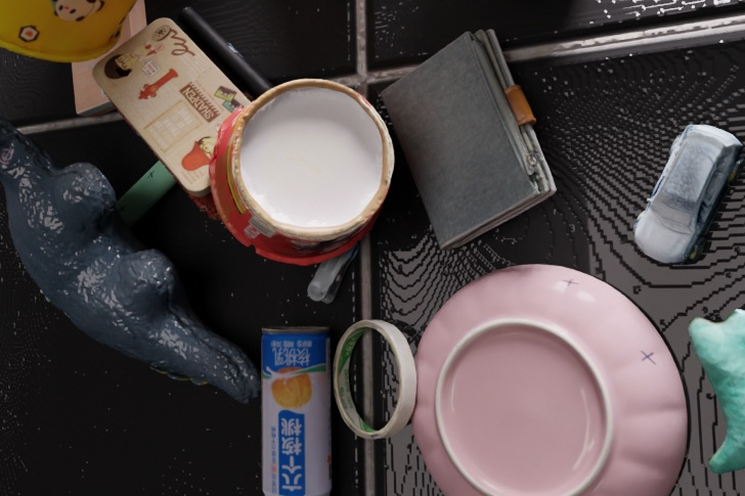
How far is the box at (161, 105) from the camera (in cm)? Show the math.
Opposite edges: (93, 67), (217, 217)
Physical span across the view ≈ 16.4 cm
Apparent span = √((217 − 93)² + (217 − 67)²) = 195 px
Focal length ≈ 940 px
Distance = focal length × physical span ÷ apparent span = 940 × 16.4 ÷ 195 = 79.1 cm
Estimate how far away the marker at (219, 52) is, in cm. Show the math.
Opposite edges: (181, 10), (264, 92)
Physical span across the view ≈ 10.1 cm
Apparent span = √((264 − 181)² + (92 − 10)²) = 117 px
Distance = focal length × physical span ÷ apparent span = 940 × 10.1 ÷ 117 = 81.1 cm
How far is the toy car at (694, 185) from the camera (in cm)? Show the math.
Opposite edges: (718, 128), (655, 261)
Physical span across the view ≈ 9.2 cm
Apparent span = √((718 − 655)² + (261 − 128)²) = 147 px
Distance = focal length × physical span ÷ apparent span = 940 × 9.2 ÷ 147 = 58.8 cm
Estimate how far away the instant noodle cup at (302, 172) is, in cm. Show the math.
Opposite edges: (302, 79), (302, 265)
Physical span across the view ≈ 13.2 cm
Apparent span = 265 − 79 = 186 px
Distance = focal length × physical span ÷ apparent span = 940 × 13.2 ÷ 186 = 66.7 cm
